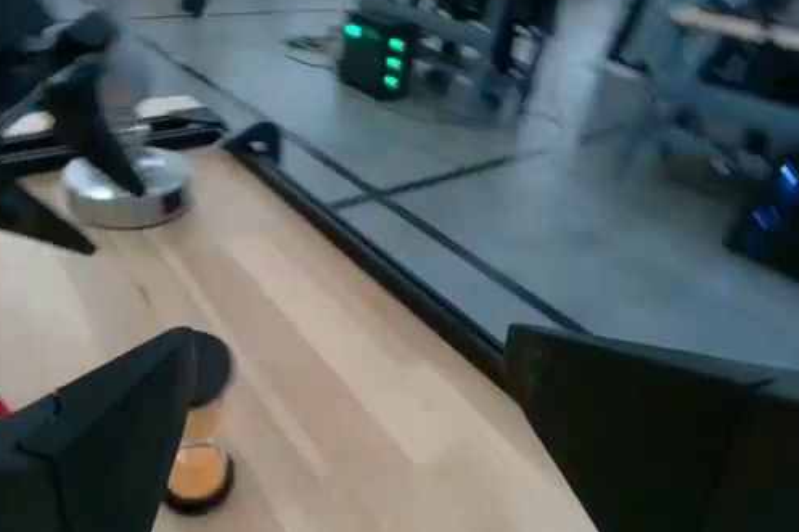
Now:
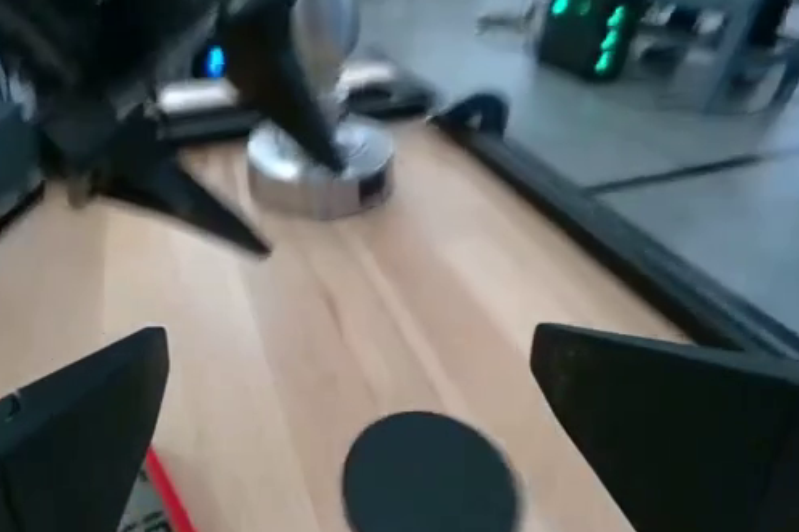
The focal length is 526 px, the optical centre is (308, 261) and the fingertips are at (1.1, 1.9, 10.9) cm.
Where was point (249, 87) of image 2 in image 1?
[66, 140]
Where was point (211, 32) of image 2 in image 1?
[40, 96]
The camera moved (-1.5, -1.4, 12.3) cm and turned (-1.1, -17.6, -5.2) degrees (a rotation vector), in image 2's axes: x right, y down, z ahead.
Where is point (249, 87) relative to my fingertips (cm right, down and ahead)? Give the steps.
Match in image 1: (66, 140)
Lens distortion: small
Without the rotation = (66, 140) rotated by (1.1, 17.6, 5.2) degrees = (253, 127)
Disparity in y = 127 - 87 = 40 px
Pixels from centre = 127 - 261 = -134 px
Depth = (focal length × move down - pixels from centre × move ahead) / disparity = (526 × (-1.4) - (-134) × 12.3) / 40 = (-736.4 - (-1648.2)) / 40 = 911.8 / 40 = 22.8 cm
Right of the camera = (x - centre x) × depth / focal length = (249 - 308) × 22.8 / 526 = -2.6 cm
Down from the camera = (y - centre y) × depth / focal length = (87 - 261) × 22.8 / 526 = -7.5 cm
From the fingertips = (right, down, depth) - fingertips = (-2.6, -7.5, 22.8) - (1.1, 1.9, 10.9) = (-3.7, -9.4, 11.9) cm
Between the fingers? no
